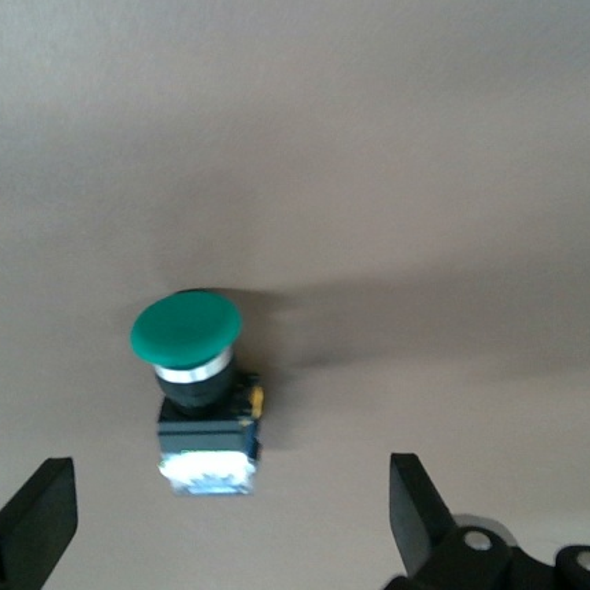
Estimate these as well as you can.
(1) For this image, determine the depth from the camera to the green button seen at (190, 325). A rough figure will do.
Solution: Its depth is about 7 in.
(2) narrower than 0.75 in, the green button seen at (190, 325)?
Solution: no
